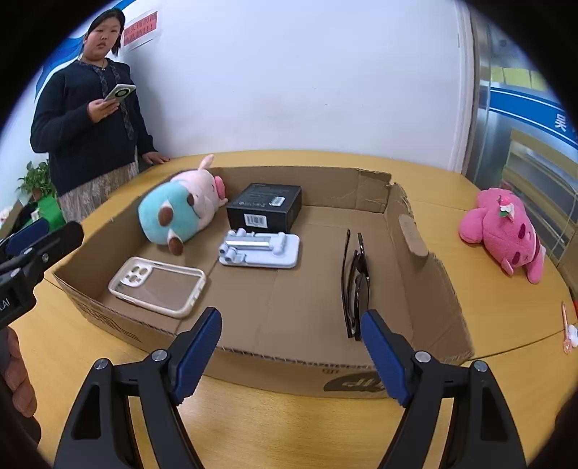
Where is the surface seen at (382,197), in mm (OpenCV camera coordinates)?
(174, -98, 390)

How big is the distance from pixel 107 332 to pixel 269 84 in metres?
0.878

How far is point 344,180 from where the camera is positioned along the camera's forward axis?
0.391 metres

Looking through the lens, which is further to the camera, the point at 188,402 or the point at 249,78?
the point at 249,78

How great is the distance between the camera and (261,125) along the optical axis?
776mm

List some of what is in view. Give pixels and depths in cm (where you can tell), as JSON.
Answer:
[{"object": "pink plush", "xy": [504, 231]}, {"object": "worktop", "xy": [488, 307]}, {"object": "cardboard box", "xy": [430, 274], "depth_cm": 19.9}]

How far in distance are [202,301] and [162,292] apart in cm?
6.3

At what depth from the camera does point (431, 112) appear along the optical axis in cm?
62.2

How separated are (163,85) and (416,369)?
1.148 meters

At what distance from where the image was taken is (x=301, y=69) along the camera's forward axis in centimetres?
61.4

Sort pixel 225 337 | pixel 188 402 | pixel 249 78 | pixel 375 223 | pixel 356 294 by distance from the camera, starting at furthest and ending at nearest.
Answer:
pixel 249 78 → pixel 375 223 → pixel 356 294 → pixel 225 337 → pixel 188 402

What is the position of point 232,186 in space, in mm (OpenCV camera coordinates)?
(-118, -126, 423)

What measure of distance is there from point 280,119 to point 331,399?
0.872 meters

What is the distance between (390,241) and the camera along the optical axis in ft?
1.104

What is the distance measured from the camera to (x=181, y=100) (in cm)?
70.8

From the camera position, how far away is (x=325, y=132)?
0.767 meters

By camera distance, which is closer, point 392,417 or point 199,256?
point 392,417

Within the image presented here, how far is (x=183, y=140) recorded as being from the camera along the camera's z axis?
83.4 centimetres
